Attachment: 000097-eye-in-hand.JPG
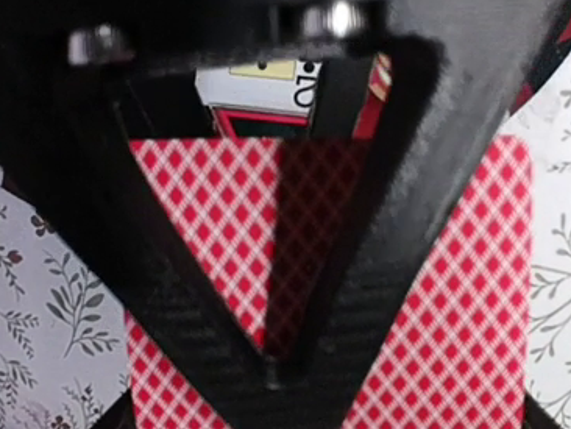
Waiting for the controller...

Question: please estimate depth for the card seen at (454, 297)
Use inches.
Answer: 2.8

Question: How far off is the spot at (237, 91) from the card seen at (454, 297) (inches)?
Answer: 7.5

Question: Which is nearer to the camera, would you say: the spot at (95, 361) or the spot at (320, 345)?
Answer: spot at (320, 345)

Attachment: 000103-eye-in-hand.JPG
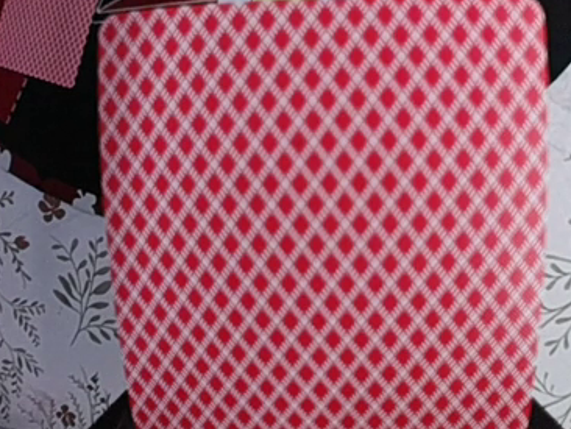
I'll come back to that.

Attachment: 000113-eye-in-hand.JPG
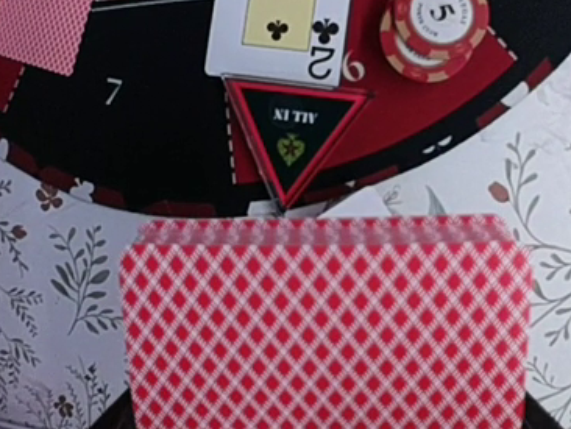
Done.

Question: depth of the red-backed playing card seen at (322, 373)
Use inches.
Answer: 3.0

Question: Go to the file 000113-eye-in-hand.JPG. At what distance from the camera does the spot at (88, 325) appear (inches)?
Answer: 10.9

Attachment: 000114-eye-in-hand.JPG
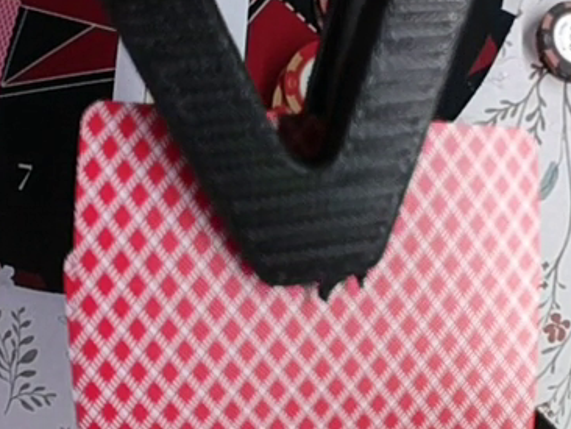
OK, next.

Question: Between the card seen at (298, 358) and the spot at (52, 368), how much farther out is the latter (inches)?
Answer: 7.8

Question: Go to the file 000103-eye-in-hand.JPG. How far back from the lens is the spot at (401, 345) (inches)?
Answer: 2.9

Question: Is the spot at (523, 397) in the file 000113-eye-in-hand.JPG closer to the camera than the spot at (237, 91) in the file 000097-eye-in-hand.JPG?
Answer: yes

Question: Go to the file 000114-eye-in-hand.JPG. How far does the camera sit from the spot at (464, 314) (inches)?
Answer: 2.6

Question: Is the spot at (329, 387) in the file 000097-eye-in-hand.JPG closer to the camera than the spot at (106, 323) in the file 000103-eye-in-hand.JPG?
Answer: yes

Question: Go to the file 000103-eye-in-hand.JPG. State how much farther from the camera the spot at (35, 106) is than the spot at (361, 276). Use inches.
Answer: 7.4

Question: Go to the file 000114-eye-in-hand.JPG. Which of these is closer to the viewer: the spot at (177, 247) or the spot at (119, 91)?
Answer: spot at (177, 247)

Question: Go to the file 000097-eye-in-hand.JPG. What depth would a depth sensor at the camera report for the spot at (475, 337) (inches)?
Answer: 2.9

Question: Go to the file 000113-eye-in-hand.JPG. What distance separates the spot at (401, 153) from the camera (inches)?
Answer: 9.1

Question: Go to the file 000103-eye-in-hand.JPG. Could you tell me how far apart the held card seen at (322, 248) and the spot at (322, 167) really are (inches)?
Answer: 0.4

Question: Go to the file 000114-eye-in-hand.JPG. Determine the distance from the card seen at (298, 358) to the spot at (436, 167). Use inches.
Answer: 1.2

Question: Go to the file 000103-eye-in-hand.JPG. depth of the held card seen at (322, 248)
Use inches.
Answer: 2.8

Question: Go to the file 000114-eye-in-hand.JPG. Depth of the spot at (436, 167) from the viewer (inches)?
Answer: 2.6

